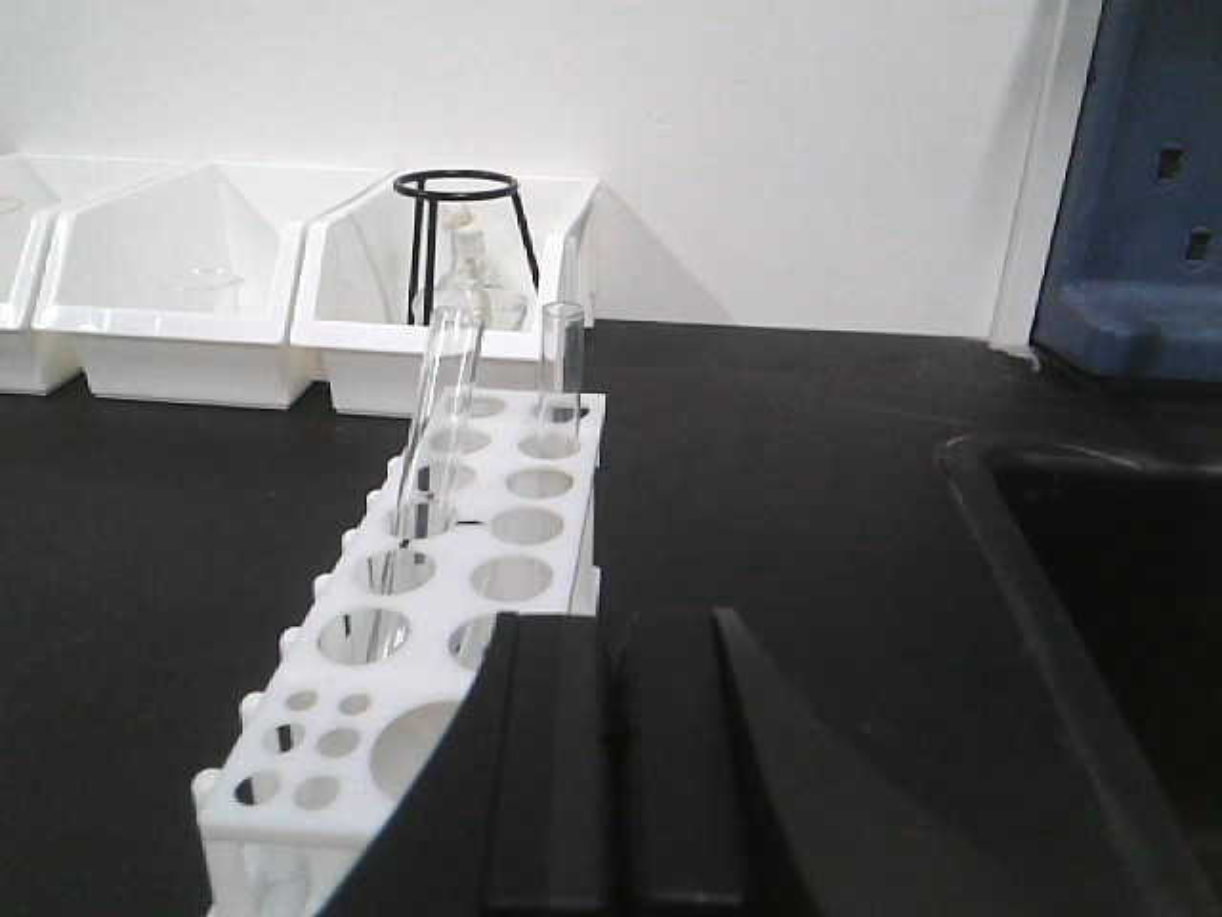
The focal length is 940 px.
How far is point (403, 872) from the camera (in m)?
0.071
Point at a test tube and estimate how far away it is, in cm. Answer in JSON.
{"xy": [562, 352], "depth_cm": 32.8}
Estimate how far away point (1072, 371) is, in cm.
66.2
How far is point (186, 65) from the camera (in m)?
0.723
